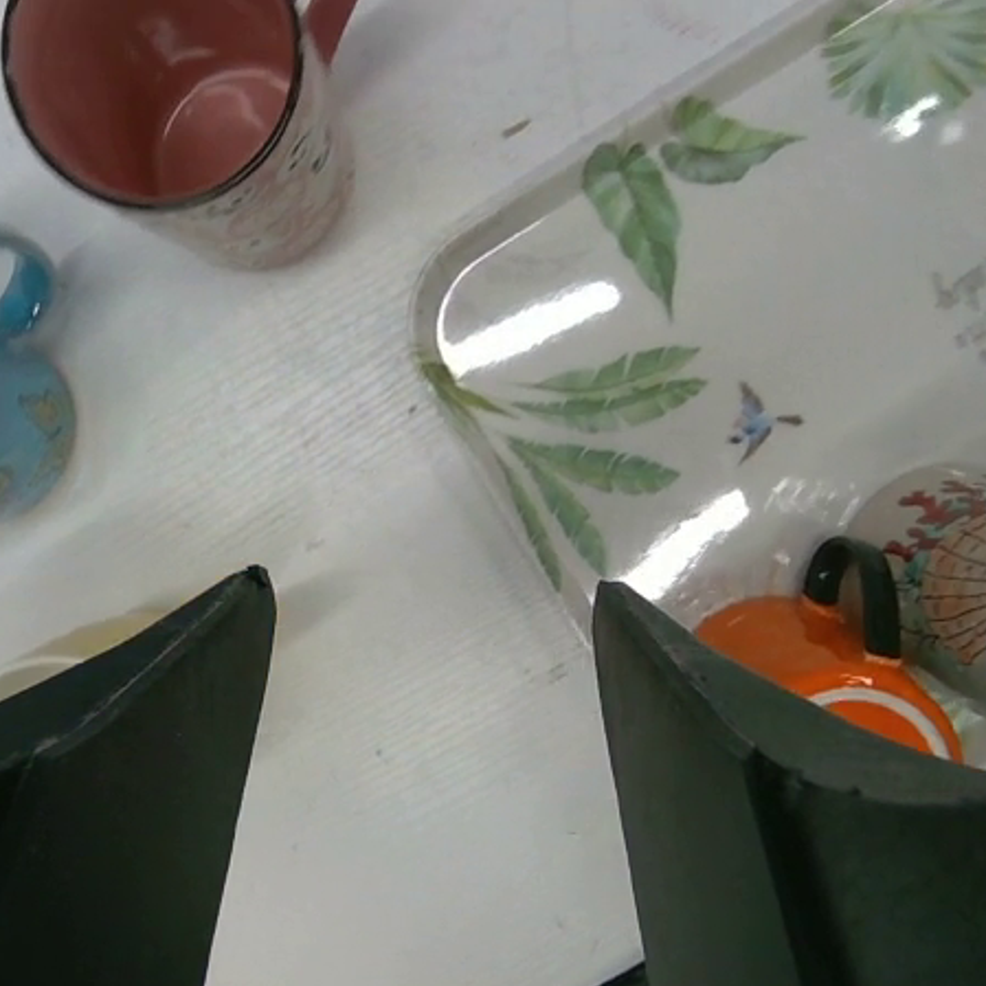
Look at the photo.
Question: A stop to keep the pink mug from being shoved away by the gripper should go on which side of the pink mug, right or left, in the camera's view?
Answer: left

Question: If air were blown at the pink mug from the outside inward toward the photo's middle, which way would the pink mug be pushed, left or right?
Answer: right

